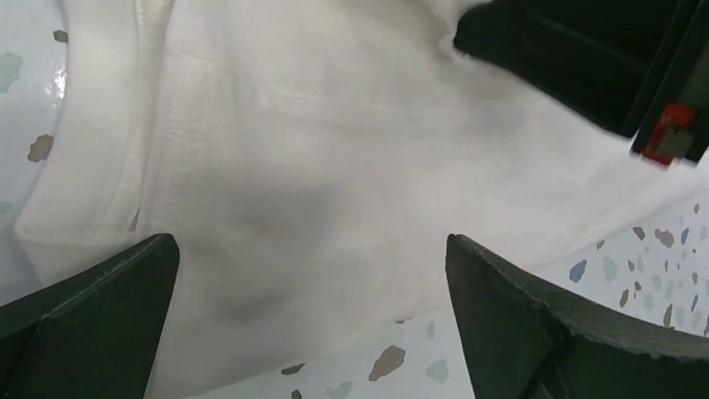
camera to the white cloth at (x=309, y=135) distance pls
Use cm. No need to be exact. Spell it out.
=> eighteen centimetres
